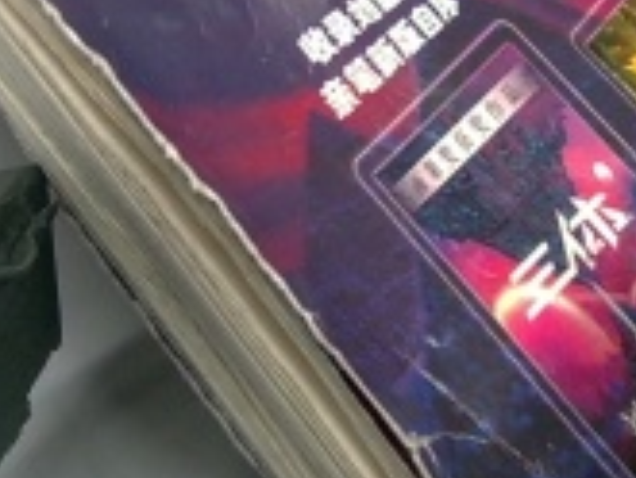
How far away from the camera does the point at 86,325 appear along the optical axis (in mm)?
144

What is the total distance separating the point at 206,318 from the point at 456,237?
0.030 meters

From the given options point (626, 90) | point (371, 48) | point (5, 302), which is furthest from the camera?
point (626, 90)

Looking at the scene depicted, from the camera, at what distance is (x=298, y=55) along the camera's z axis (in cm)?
9.9

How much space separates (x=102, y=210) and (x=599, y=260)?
0.196ft

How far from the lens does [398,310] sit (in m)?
0.089

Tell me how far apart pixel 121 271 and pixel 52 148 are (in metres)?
0.016

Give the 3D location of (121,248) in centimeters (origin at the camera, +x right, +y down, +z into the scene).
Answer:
(-2.2, 0.1, 9.3)

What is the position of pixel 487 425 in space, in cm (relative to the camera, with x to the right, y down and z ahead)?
(1.7, 1.9, 8.7)

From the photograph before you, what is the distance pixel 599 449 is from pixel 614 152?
4.7 cm

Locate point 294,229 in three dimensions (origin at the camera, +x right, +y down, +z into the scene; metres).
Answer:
(-0.002, -0.001, 0.088)

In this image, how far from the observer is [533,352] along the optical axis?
93 millimetres

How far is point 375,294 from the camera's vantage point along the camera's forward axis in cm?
8.8

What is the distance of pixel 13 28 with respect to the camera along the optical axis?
9.0 cm

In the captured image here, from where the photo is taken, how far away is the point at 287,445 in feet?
0.292

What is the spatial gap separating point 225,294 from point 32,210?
2.4 cm

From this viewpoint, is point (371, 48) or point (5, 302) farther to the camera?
point (371, 48)

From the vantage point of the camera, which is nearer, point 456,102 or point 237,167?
point 237,167

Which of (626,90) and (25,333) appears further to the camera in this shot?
(626,90)

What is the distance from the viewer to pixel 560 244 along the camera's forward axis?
102 mm

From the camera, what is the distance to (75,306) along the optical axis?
0.462 ft

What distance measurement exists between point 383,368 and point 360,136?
27mm

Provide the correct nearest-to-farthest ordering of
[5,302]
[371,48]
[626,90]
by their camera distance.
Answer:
[5,302]
[371,48]
[626,90]
